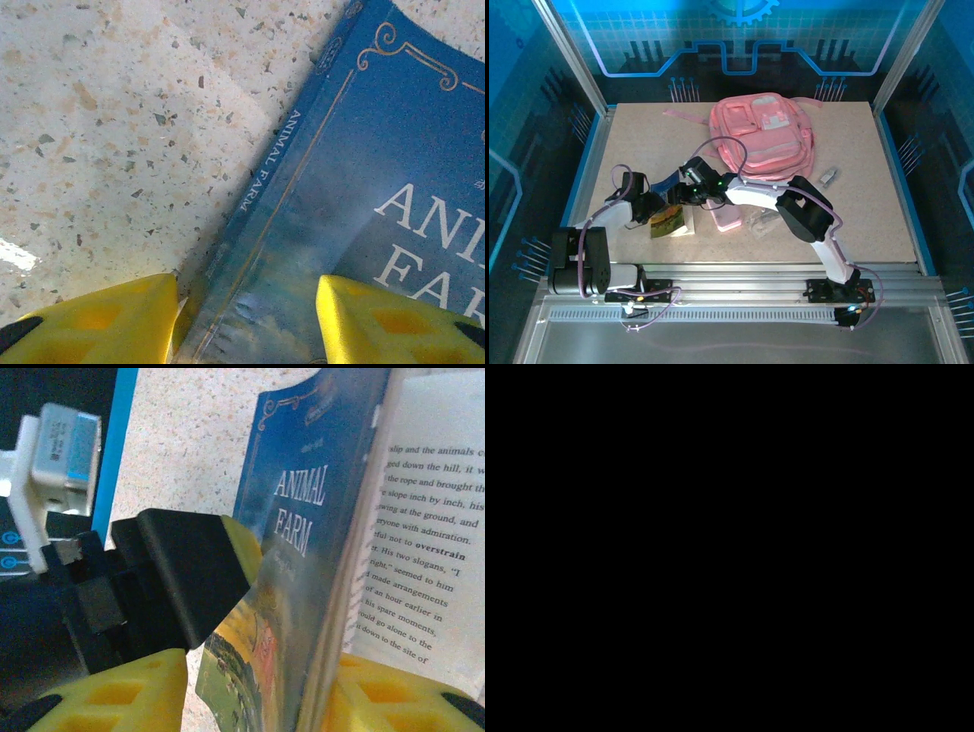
1. How should the jaws travel relative to themselves to get to the raised cover at (254, 695)? Measure in centimeters. No need to be exact.
Right: 0 centimetres, then down: 6 centimetres, then forward: 3 centimetres
